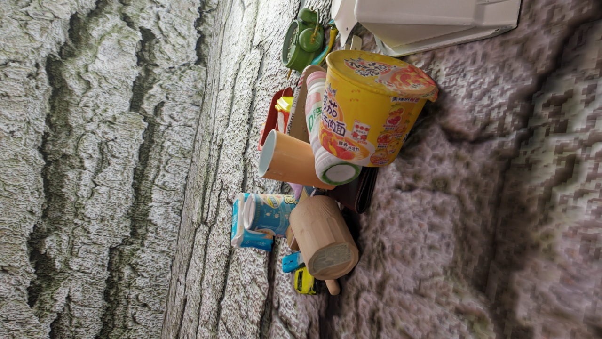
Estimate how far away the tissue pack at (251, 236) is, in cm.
101.1
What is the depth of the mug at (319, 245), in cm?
66.9
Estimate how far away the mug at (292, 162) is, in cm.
69.1
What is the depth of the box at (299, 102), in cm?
78.8
